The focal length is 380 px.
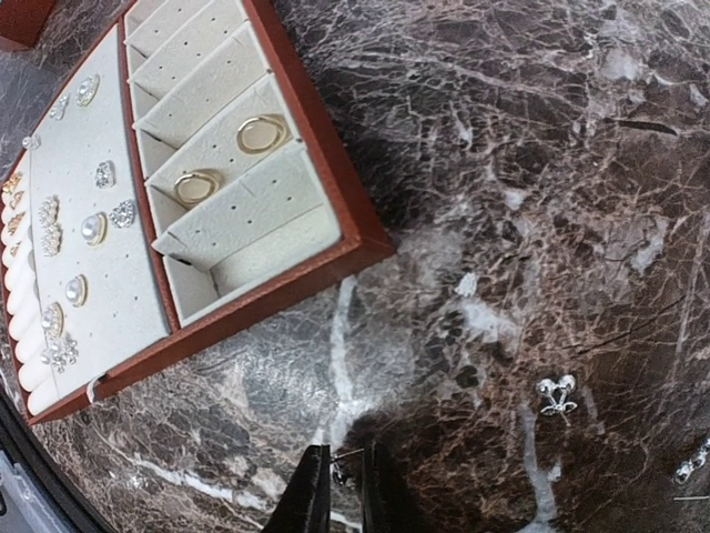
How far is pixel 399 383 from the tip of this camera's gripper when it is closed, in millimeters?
26

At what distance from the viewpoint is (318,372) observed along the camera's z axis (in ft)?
0.343

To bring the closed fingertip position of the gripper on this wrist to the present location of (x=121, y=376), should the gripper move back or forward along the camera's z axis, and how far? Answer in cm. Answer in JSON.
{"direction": "forward", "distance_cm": 2.1}

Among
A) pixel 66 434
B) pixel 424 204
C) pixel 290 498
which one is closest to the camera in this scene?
pixel 290 498

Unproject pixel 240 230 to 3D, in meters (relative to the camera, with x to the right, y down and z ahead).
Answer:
(-0.029, -0.010, 0.104)

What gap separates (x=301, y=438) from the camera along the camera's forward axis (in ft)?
0.347

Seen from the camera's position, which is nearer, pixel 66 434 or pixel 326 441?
pixel 326 441

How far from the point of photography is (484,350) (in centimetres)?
8.8

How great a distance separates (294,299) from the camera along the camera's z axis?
100mm

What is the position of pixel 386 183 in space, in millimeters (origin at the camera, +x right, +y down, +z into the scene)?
(11, -22, 100)

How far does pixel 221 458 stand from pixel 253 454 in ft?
0.051

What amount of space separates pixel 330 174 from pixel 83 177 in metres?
0.110

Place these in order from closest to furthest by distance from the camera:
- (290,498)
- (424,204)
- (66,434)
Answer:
1. (290,498)
2. (424,204)
3. (66,434)

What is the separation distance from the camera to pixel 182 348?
0.106m

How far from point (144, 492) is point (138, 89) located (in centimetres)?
17.1

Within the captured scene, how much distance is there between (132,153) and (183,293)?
0.174ft

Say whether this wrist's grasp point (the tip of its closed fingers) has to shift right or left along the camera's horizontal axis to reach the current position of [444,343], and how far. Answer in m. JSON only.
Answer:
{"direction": "right", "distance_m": 0.025}

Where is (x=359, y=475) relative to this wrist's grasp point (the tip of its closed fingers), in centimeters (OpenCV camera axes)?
(0.4, 0.8, 0.4)

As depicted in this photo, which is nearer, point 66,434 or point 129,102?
point 129,102

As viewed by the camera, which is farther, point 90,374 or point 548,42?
point 90,374

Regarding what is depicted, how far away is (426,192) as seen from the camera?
0.095 m

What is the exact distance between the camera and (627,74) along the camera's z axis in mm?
74

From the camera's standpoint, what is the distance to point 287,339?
109 mm

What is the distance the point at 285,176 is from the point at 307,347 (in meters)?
0.048

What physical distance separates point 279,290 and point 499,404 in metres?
0.061

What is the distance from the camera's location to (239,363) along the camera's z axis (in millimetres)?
116

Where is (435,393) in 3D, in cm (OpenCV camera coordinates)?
(2.3, 3.2, 9.2)
